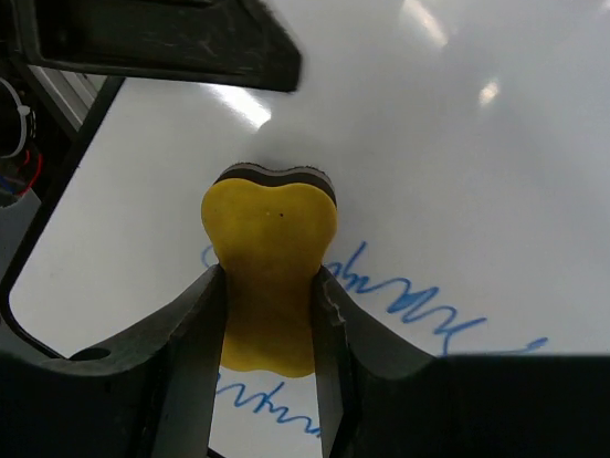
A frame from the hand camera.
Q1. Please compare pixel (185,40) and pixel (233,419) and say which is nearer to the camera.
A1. Pixel (185,40) is closer.

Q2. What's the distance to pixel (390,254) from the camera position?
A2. Around 170 mm.

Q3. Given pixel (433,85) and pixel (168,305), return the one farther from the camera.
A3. My answer is pixel (433,85).

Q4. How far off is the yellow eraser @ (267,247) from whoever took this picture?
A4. 130 mm from the camera.

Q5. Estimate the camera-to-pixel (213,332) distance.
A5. 123 mm or so.

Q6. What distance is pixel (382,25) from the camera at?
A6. It's about 132 mm away.

